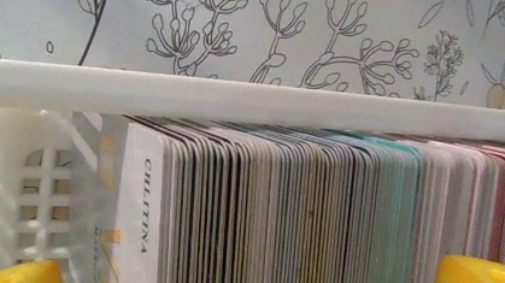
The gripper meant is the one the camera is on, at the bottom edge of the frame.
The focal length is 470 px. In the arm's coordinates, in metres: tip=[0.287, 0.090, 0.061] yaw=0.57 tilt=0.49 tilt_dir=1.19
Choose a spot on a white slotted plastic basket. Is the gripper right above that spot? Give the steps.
White slotted plastic basket: pixel (217, 84)
Where the gripper would land: (250, 282)
Error right in the image ≈ -0.001 m
Error up in the image ≈ 0.039 m
Image right, in the arm's axes = (cos(yaw), sin(yaw)) = (cos(0.57), sin(0.57)) = (0.842, 0.540)
Image up, in the arm's axes = (-sin(yaw), cos(yaw)) = (-0.540, 0.842)
Move = error right · image right + error up · image up = -0.001 · (0.842, 0.540) + 0.039 · (-0.540, 0.842) = (-0.022, 0.032) m
Goal = tip + move = (0.287, 0.090) + (-0.022, 0.032) = (0.265, 0.122) m
Distance to move = √((-0.022)² + 0.032²) = 0.039 m
Lined up (within 0.02 m)? 0.039 ≥ 0.02, so no
